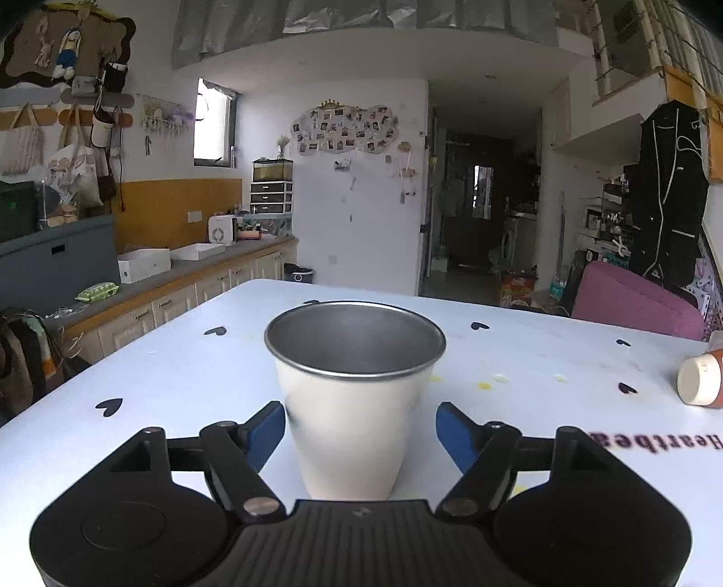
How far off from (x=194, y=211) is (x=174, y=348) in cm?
239.6

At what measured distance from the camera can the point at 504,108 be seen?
2.556 m

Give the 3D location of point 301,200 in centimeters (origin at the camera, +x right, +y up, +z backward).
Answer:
(-53.8, 112.7, -277.4)

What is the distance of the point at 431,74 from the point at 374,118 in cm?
61.2

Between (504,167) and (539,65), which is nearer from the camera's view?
(539,65)

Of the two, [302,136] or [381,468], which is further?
[302,136]

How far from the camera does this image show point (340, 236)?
2822 millimetres

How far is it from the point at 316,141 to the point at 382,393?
294.4 centimetres

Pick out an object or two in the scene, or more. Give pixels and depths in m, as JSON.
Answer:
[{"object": "cup", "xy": [355, 398], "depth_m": 0.130}]

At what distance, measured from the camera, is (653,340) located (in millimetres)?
436

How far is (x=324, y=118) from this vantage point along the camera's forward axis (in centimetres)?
245.5

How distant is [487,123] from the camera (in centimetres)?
320.4

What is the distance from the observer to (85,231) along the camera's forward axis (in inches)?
42.43

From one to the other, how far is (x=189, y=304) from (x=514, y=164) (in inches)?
166.09

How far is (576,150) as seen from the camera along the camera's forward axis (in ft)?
5.896

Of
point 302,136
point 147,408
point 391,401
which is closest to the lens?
point 391,401

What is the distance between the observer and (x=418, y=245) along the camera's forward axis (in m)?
2.700

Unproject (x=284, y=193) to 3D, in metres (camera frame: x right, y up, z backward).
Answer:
(-0.662, 1.155, -2.663)
